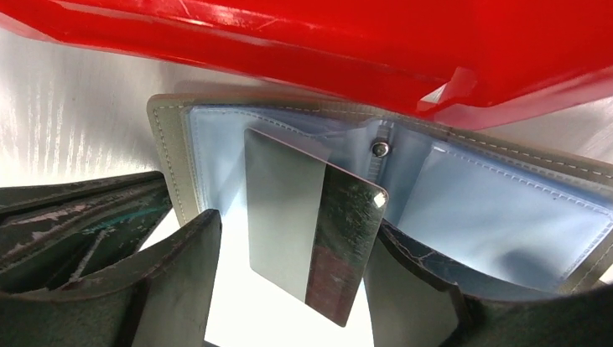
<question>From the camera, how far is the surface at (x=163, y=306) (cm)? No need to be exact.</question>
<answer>Roughly 8 cm.</answer>
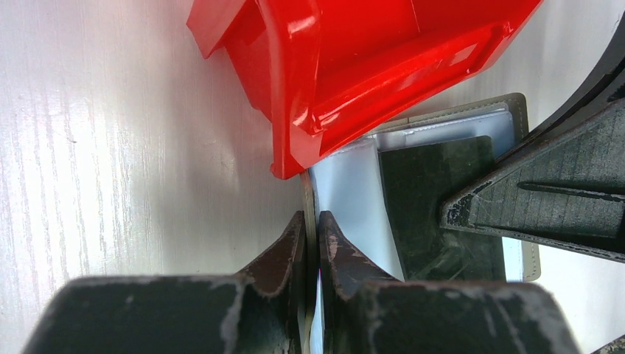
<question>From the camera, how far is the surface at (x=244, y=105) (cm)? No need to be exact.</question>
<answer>Roughly 13 cm.</answer>
